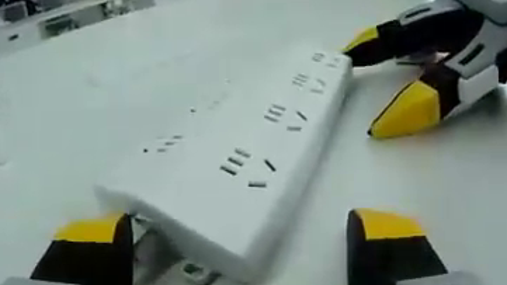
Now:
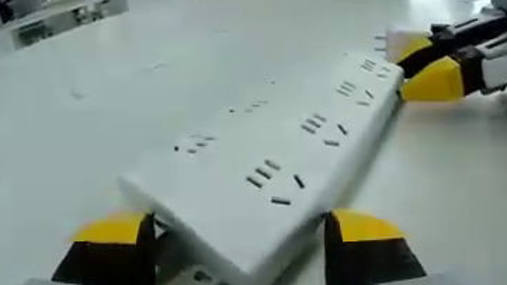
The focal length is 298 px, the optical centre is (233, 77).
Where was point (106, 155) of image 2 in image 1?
[111, 137]
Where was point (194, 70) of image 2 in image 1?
[205, 63]
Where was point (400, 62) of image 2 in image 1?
moved
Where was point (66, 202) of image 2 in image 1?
[70, 177]
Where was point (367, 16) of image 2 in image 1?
[382, 15]
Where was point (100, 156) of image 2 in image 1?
[106, 138]
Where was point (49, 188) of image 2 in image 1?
[57, 164]
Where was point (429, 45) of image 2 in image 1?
moved
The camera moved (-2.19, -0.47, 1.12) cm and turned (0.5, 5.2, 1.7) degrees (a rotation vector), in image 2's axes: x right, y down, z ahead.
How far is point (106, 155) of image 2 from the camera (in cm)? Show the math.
In image 1: (111, 137)
Lens distortion: too large to triangulate
Estimated depth ~ 20.4 cm
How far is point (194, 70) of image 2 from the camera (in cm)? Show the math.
In image 1: (205, 63)
Lens distortion: small
Corrected for the turn = (205, 63) rotated by (-0.5, -5.2, -1.7) degrees = (177, 67)
Parallax in x = 177 - 194 = -17 px
Pixels from centre = 177 - 233 = -56 px
Depth = (focal length * move right - pixels from centre * move ahead) / parallax = (298 * (-2.19) - (-56) * 1.12) / (-17) = (-652.62 - (-62.72)) / (-17) = -589.9 / (-17) = 34.7 cm
